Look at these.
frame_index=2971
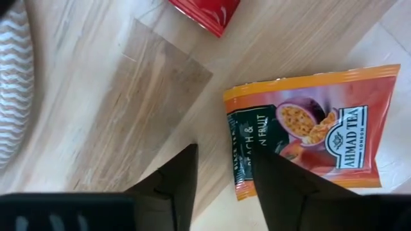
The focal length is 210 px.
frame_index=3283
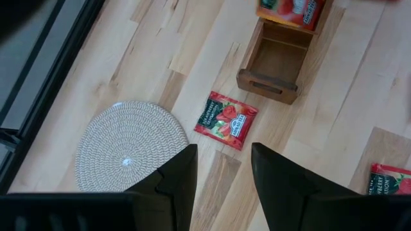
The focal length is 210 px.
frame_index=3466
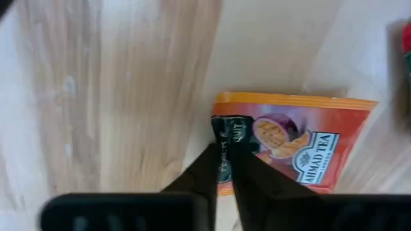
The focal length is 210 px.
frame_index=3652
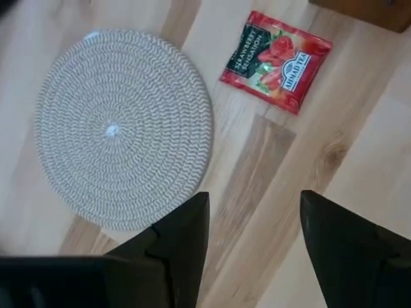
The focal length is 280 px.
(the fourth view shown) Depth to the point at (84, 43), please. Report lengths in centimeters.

29 cm

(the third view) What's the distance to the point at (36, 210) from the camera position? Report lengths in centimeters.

12 cm

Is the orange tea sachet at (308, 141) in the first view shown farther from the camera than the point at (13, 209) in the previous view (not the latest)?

no

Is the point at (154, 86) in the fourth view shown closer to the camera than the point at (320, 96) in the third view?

no

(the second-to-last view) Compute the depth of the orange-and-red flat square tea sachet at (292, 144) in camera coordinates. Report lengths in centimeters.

10 cm

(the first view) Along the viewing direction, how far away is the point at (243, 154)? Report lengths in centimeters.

10 cm

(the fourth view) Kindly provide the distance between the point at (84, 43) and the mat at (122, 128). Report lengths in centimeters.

9 cm

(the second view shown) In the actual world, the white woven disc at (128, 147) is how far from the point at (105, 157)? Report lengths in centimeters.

4 cm

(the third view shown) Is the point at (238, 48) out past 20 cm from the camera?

no

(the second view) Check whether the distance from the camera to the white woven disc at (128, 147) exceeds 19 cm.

yes

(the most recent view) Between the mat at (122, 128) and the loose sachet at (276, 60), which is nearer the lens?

the loose sachet

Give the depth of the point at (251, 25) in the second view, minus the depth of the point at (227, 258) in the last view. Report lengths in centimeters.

6 cm

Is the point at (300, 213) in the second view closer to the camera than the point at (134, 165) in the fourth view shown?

yes

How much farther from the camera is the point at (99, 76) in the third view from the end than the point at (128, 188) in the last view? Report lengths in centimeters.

9 cm

